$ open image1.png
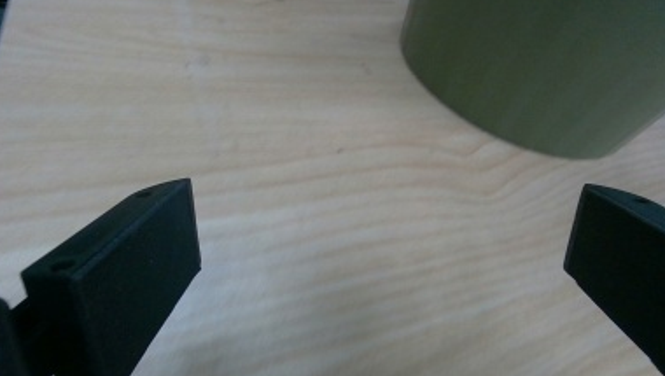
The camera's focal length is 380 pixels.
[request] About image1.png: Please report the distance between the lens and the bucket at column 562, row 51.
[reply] 16.4 centimetres
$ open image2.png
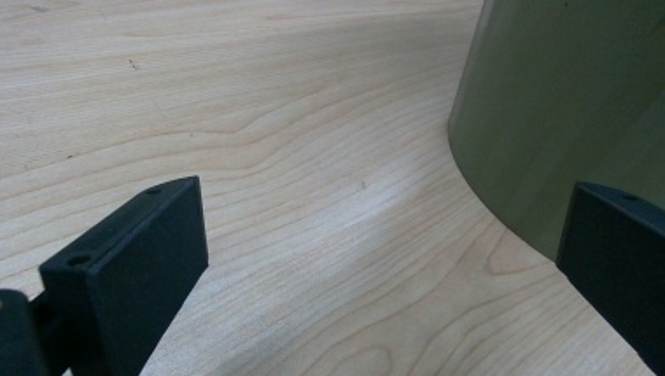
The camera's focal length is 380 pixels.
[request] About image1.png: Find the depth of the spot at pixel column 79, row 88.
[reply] 16.7 centimetres
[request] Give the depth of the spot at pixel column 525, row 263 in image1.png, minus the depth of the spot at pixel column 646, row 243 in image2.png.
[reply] 8.9 centimetres
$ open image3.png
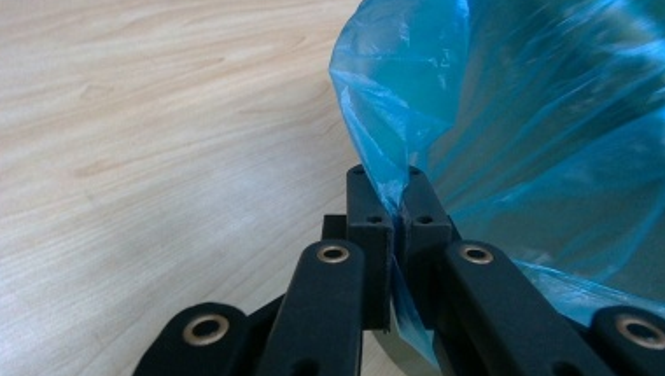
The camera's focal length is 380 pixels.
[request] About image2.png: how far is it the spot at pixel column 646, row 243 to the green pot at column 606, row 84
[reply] 6.7 centimetres
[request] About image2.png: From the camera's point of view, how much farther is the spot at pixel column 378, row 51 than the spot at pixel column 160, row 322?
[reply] 18.2 centimetres
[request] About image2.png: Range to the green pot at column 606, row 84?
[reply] 11.1 centimetres
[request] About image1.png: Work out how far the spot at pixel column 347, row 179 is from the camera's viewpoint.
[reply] 16.5 centimetres
